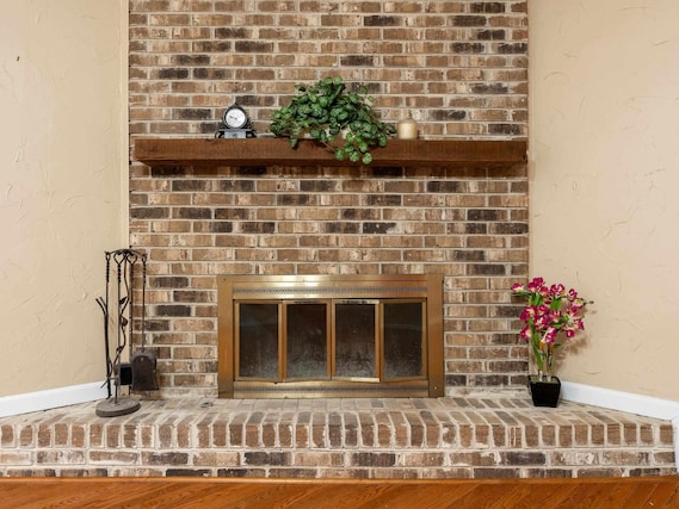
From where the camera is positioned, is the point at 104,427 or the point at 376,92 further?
the point at 376,92

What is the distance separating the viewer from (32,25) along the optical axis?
1.97m

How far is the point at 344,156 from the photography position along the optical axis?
206 centimetres

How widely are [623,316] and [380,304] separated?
111 cm

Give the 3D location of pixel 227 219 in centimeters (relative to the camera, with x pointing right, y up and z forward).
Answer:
(-58, 18, 224)

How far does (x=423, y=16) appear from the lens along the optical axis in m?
2.27

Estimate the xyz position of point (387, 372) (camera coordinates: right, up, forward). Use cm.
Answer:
(24, -61, 224)

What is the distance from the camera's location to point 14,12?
6.31 ft

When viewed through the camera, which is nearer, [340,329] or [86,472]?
[86,472]

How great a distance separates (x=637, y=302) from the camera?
76.7 inches

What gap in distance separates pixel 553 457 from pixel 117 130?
2.56m

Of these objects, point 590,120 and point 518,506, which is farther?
point 590,120

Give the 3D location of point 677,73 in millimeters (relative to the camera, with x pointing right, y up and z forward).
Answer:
(1404, 755, 1834)

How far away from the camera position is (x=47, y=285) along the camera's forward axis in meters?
1.99

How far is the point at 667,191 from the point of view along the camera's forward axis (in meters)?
1.87

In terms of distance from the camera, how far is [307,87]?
2234 millimetres

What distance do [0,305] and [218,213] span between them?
103cm

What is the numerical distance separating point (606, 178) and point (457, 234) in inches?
28.1

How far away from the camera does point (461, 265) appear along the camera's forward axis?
2.27 metres

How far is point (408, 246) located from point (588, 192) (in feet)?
2.91

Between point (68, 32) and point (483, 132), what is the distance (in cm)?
212
